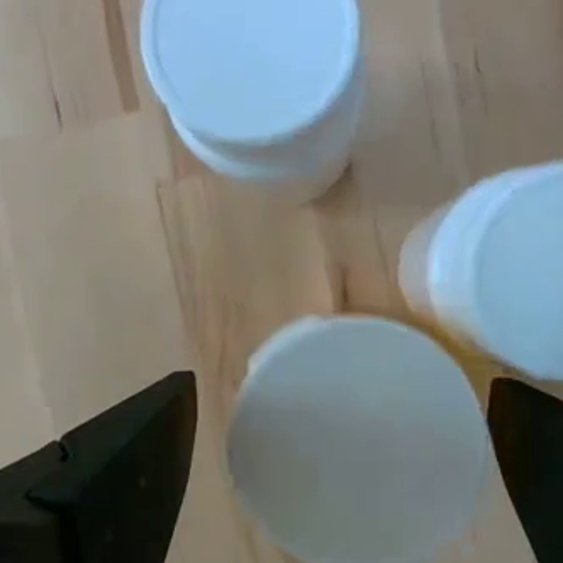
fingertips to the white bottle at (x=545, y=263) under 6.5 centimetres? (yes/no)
yes
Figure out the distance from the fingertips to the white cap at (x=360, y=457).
Something like 1.8 centimetres.
